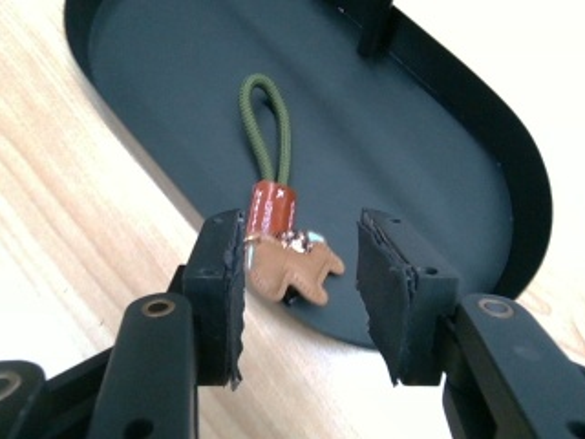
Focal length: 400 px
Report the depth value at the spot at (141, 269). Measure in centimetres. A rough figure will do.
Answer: 20
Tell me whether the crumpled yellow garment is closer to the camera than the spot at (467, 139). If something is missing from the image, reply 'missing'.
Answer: missing
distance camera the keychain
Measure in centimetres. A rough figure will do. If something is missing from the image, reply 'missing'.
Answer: 20
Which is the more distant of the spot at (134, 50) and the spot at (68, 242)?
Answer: spot at (134, 50)
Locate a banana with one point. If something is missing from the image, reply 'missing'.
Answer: missing
